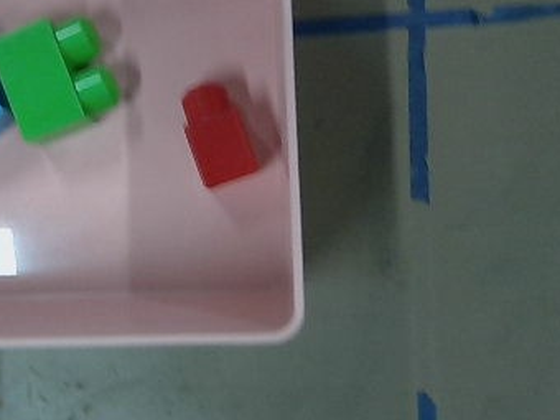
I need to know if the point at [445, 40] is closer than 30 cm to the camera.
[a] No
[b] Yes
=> a
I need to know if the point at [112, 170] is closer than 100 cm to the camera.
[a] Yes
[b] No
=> a
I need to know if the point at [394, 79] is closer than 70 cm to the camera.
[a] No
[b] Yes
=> b
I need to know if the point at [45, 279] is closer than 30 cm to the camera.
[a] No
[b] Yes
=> a
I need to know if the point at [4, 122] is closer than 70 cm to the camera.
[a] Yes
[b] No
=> a
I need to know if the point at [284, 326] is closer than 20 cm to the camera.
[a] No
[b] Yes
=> a
